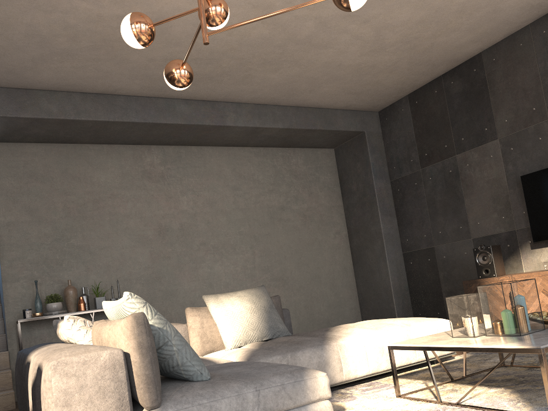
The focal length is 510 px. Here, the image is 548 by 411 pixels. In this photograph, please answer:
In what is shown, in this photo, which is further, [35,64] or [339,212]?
[339,212]

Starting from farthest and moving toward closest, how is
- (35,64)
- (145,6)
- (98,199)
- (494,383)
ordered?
(98,199)
(35,64)
(145,6)
(494,383)

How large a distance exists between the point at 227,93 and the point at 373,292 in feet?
11.1

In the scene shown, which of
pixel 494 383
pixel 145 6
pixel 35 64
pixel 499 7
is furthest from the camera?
pixel 499 7

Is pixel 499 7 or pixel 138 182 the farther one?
pixel 138 182

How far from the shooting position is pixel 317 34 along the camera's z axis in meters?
4.99

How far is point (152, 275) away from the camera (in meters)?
6.05

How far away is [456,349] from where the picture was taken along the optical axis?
2.44 m

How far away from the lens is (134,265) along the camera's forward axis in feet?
19.6

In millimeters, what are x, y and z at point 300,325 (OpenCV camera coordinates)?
(368, 1636, 6881)

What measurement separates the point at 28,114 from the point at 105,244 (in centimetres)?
162

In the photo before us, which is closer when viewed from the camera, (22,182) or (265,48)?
(265,48)

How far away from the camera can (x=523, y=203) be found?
18.1 ft

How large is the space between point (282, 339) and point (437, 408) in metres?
1.26

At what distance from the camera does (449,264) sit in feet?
20.9

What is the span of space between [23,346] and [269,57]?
3.92 meters

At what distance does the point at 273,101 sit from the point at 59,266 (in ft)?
10.5

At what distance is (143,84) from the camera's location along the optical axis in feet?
17.9

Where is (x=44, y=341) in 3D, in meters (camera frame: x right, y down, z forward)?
(-2.45, 1.44, 5.32)

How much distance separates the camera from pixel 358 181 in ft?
24.2

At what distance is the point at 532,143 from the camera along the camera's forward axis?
17.8ft

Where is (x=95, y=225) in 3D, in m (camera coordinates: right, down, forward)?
(-2.05, 0.23, 5.87)

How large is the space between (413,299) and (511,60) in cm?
316
